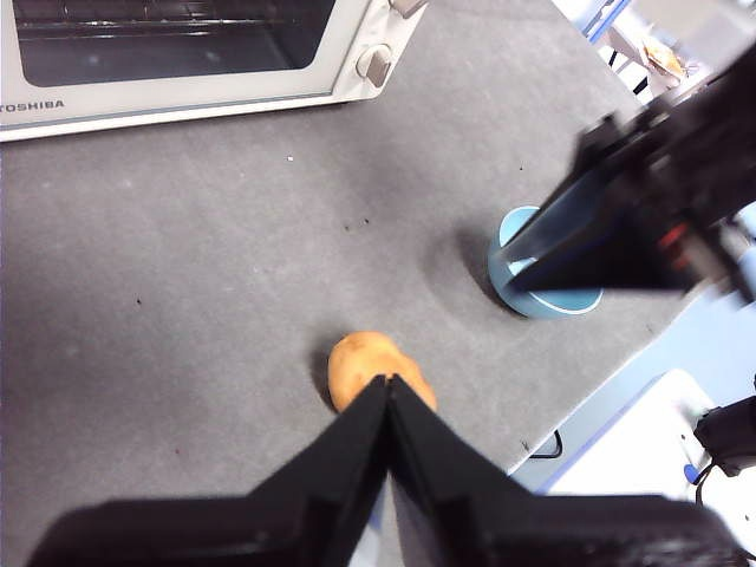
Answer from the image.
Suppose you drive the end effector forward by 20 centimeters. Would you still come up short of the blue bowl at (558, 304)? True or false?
True

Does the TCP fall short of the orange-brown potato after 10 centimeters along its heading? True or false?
True

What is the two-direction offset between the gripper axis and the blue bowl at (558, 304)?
The gripper should go 15.7 centimeters to the right and 12.0 centimeters down.

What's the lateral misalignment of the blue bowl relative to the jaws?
About 15.7 centimeters to the right, I think.

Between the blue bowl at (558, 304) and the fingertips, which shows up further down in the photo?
The fingertips are further down in the photo.

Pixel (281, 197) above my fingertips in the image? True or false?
True.

